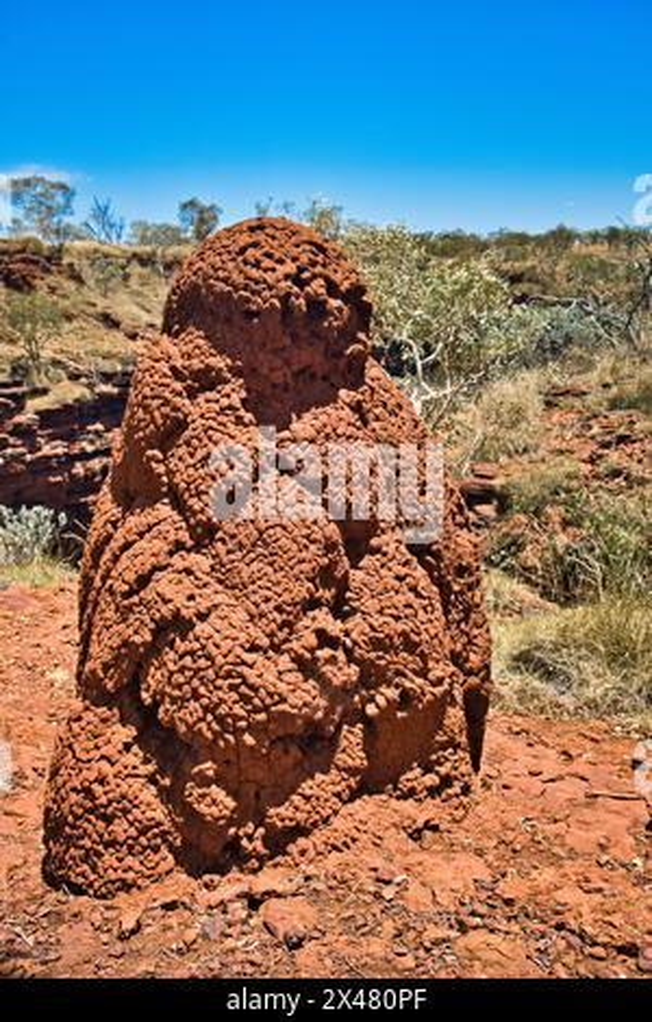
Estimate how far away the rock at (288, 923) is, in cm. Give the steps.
Edge pixels: (260, 916), (317, 916)
Actual span ≈ 15.2 cm
Apparent span = 317 − 260 = 57 px
Focal length ≈ 880 px
Depth = focal length × actual span / apparent span = 880 × 15.2 / 57 = 234.7 cm
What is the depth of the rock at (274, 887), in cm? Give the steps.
Edge pixels: (247, 892), (301, 879)
Actual span ≈ 15.6 cm
Apparent span = √((301 − 247)² + (892 − 879)²) = 56 px
Depth = focal length × actual span / apparent span = 880 × 15.6 / 56 = 245.1 cm
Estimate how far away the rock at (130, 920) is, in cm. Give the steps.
Edge pixels: (133, 906), (127, 939)
Actual span ≈ 8.9 cm
Apparent span = √((133 − 127)² + (939 − 906)²) = 34 px
Depth = focal length × actual span / apparent span = 880 × 8.9 / 34 = 230.4 cm
